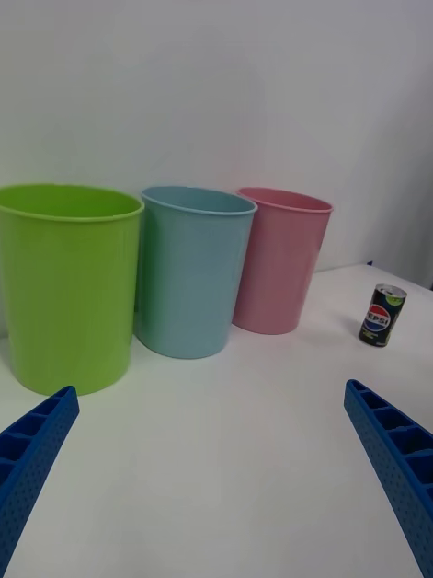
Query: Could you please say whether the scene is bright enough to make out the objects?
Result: Yes, it is well lit.
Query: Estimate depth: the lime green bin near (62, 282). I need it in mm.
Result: 365 mm.
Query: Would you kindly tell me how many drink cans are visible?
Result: One
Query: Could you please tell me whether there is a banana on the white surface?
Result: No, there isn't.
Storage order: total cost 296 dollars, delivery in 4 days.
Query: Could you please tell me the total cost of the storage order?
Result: 296 dollars
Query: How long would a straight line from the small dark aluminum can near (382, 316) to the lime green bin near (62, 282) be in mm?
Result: 514 mm.
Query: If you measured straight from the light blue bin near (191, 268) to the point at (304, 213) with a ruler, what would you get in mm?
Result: 199 mm.
